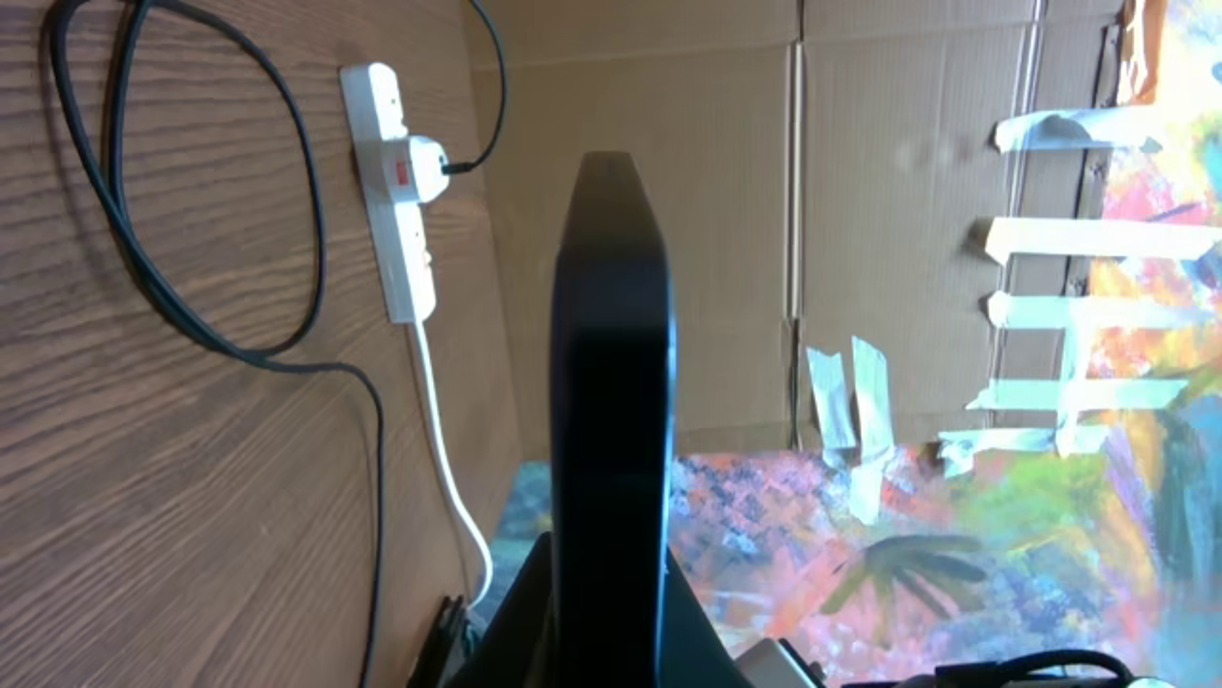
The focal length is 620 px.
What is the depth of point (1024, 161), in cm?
84.5
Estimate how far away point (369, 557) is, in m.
0.466
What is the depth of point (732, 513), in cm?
103.9
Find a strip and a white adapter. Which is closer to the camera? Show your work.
Strip: at (1012, 394), depth ≈ 94.6 cm
White adapter: at (401, 161), depth ≈ 47.5 cm
Comparison: 47.5 < 94.6
Answer: white adapter
